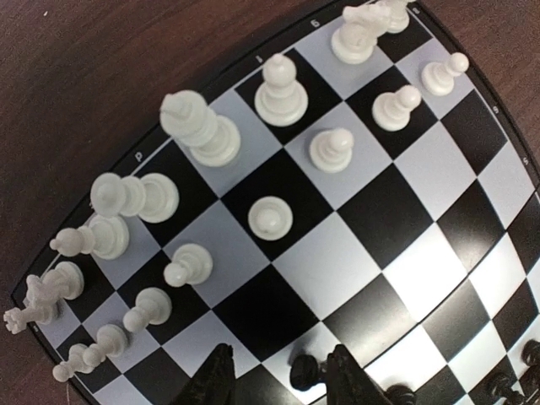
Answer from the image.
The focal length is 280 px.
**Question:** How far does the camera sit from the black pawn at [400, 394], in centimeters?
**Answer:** 10.4 cm

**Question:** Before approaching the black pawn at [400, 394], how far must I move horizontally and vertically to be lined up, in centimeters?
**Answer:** Right 5.5 cm / down 3.3 cm

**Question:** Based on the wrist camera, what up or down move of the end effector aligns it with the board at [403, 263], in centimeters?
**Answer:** Up 2.2 cm

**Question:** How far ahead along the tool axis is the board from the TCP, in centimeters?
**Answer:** 2.7 cm

